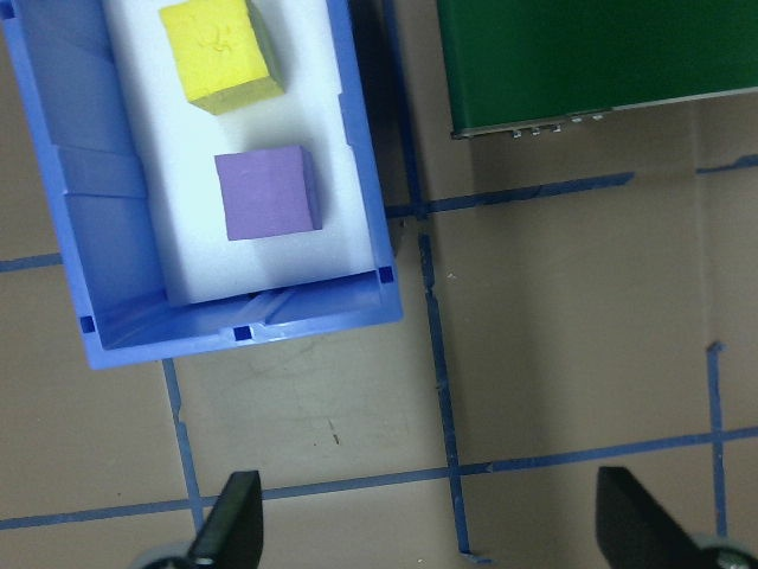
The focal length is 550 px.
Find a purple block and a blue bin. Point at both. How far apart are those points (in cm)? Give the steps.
Purple block: pixel (267, 184), depth ≈ 39.4 cm
Blue bin: pixel (59, 42), depth ≈ 37.2 cm
Offset in the image plane ≈ 16.6 cm
Depth offset = 39.4 − 37.2 = 2.2 cm
Distance = √(offset in the image plane² + depth offset²) = √(16.6² + 2.2²) = 16.7 cm
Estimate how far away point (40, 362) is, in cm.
50.0
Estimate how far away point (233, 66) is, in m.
0.383
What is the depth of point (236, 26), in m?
0.376
